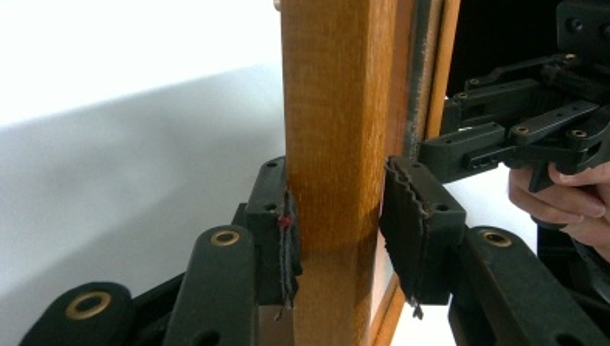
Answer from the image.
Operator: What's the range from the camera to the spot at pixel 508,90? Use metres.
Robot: ~0.197 m.
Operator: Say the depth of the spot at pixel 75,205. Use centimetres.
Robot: ~13.7 cm.
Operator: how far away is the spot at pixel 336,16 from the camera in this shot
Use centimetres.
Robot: ~6.9 cm.
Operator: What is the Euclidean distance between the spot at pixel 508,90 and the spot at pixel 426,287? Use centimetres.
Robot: ~16.8 cm.
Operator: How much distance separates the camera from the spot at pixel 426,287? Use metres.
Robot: ~0.079 m.
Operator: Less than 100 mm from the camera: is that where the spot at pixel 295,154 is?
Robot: Yep.
